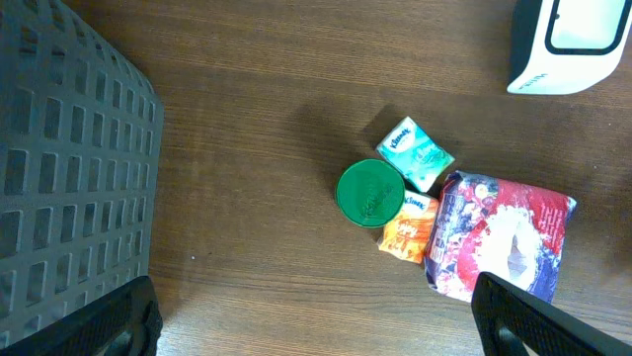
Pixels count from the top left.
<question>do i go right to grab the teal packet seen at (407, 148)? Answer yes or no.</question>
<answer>Yes.</answer>
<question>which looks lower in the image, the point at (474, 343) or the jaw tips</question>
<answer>The point at (474, 343).</answer>
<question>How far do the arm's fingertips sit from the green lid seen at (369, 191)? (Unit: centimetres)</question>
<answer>22.2 centimetres.</answer>
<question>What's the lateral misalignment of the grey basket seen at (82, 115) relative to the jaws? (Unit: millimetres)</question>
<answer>184 millimetres to the left.</answer>
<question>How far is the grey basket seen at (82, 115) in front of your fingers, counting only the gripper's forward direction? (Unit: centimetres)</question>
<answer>17.3 centimetres.</answer>
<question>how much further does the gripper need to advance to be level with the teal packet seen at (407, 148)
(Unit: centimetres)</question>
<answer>26.8 centimetres.</answer>
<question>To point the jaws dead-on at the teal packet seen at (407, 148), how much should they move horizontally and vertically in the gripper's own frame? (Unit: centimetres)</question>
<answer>10.1 centimetres to the right, 5.6 centimetres down.</answer>
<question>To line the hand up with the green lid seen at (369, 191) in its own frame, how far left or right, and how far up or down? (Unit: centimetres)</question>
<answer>5.0 centimetres to the right, 7.5 centimetres down.</answer>
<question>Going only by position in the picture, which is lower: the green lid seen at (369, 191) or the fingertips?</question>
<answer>The fingertips.</answer>
